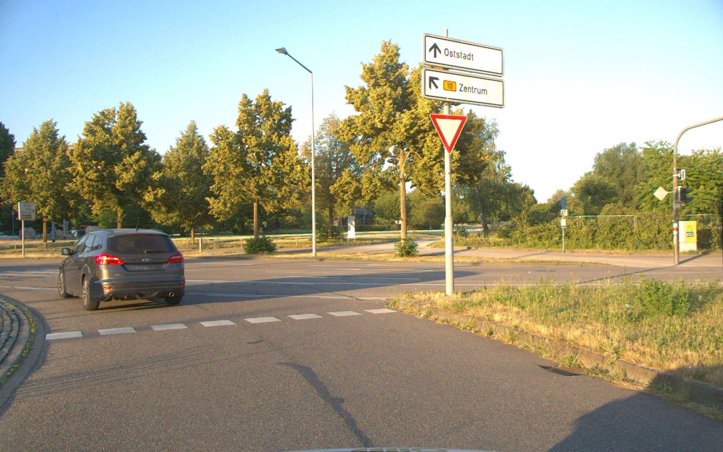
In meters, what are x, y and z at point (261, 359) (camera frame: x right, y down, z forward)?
(-1.23, 1.52, 7.05)

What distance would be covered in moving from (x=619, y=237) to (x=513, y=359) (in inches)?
1190

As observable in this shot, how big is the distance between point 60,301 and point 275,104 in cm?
2379

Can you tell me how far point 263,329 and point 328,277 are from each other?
412 inches

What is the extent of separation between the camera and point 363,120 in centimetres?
2947

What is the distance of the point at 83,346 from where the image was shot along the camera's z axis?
805 cm

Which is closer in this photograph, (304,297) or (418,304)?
(418,304)

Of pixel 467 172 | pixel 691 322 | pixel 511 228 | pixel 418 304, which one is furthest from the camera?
pixel 511 228

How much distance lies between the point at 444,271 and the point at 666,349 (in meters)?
16.4

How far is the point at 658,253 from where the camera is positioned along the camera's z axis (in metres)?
29.7

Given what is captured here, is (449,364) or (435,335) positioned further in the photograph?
(435,335)

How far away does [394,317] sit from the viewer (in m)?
10.3

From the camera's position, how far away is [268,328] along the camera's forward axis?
9312 millimetres

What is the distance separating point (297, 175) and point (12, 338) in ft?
89.4

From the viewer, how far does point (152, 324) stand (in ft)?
32.0

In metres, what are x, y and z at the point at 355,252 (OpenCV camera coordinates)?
(-0.70, 1.71, 35.65)

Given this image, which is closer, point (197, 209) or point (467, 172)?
point (467, 172)

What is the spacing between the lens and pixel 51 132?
49.1 m

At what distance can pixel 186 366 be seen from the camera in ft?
22.3

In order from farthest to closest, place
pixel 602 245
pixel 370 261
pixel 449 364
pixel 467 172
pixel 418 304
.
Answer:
pixel 602 245, pixel 467 172, pixel 370 261, pixel 418 304, pixel 449 364

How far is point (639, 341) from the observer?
689 centimetres

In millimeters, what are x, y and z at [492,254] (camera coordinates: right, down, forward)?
(6524, 1601, 31756)

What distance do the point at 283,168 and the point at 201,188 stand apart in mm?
13423
